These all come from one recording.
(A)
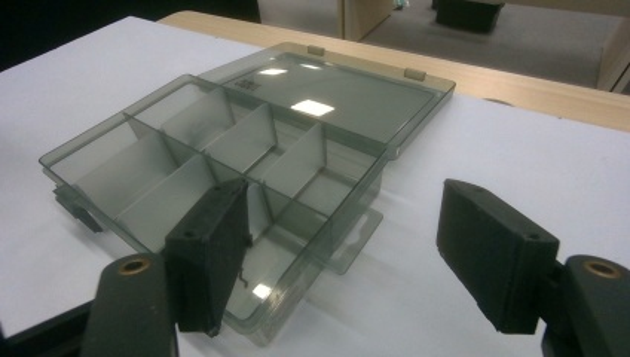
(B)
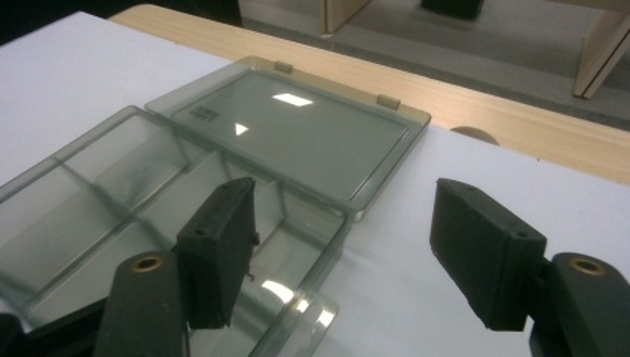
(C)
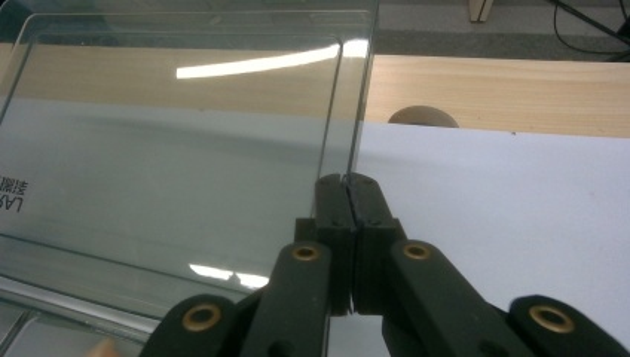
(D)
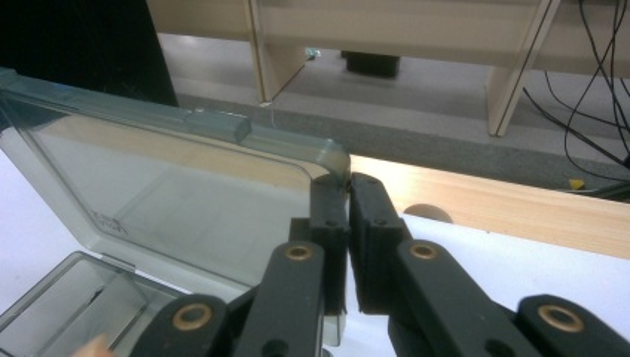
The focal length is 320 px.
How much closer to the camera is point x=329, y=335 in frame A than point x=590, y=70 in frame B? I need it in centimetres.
106.5
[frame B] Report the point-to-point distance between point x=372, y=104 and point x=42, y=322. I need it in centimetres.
26.5
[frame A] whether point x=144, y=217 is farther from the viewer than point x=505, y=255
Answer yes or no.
Yes
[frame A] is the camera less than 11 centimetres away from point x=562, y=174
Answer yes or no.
No
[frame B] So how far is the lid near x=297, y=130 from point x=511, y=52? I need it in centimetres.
168.8
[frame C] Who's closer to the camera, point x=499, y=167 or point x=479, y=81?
point x=499, y=167
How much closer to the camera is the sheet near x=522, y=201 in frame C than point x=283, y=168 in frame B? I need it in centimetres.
8.8
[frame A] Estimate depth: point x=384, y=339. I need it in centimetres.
16.4
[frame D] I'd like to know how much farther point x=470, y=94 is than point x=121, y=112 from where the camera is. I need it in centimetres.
165.2
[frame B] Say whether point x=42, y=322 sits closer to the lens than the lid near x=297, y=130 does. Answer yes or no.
Yes
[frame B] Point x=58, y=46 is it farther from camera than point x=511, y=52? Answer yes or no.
No
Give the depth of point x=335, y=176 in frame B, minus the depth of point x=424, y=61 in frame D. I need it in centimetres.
-191.4
